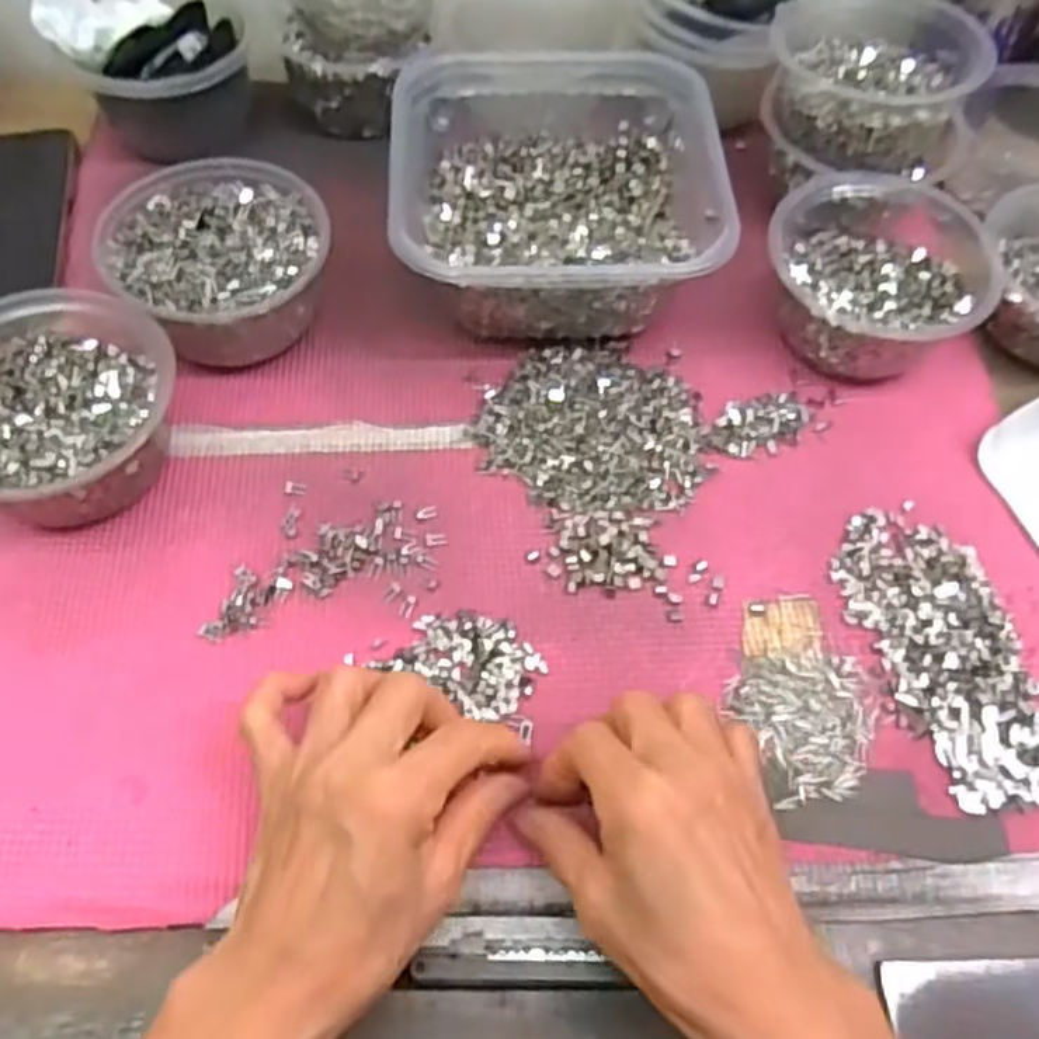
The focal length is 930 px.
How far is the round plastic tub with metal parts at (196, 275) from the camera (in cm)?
49.5
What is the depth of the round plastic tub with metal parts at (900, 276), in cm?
50.3
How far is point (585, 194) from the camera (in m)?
0.484
